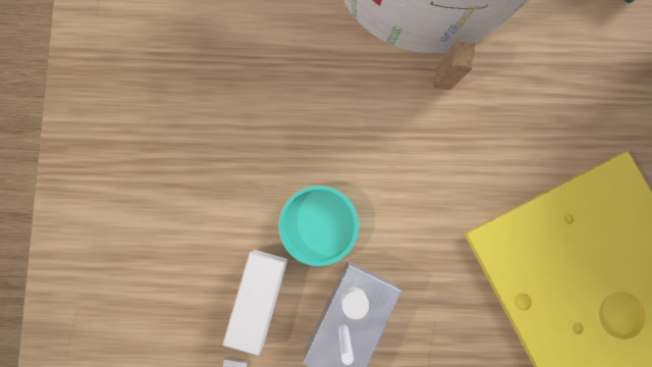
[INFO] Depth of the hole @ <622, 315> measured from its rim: 0.007 m
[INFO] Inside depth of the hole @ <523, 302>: 0.004 m
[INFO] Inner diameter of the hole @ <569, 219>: 0.008 m
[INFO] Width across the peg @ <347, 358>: 0.008 m
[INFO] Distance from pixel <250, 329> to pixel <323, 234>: 0.101 m
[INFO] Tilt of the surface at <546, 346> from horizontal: 0 deg
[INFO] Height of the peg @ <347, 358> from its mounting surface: 0.058 m
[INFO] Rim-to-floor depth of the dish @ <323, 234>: 0.012 m
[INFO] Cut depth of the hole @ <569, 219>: 0.004 m
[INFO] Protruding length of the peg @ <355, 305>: 0.016 m
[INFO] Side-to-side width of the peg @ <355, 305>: 0.021 m
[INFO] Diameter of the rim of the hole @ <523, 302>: 0.015 m
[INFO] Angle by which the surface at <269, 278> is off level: 0 deg
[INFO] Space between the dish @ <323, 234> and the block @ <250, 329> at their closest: 0.007 m
